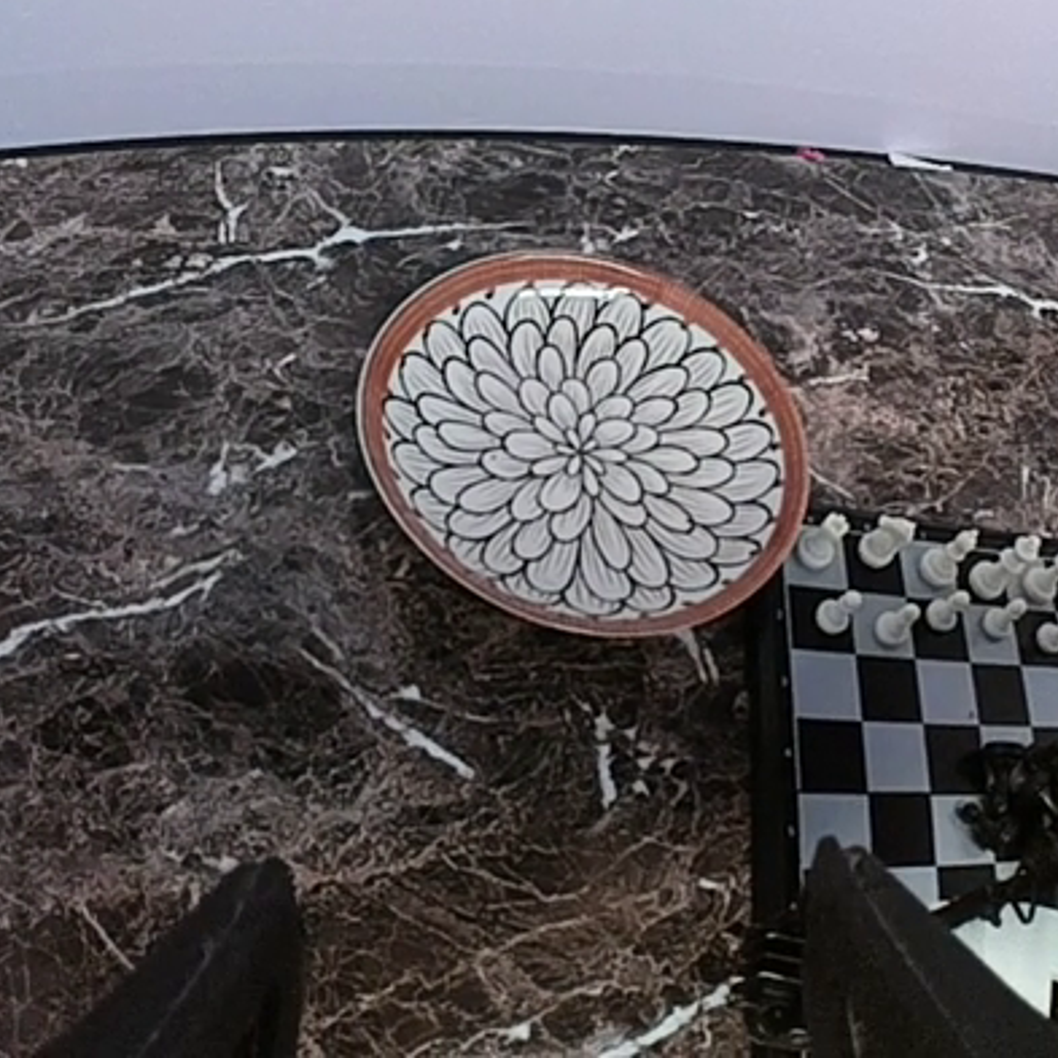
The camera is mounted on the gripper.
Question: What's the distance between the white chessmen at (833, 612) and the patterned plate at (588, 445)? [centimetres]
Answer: approx. 13.6 centimetres

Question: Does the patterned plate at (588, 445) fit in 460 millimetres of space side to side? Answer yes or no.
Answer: yes

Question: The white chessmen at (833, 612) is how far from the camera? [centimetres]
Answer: approx. 38.5 centimetres

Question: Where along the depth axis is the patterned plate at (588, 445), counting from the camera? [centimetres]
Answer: approx. 43.1 centimetres

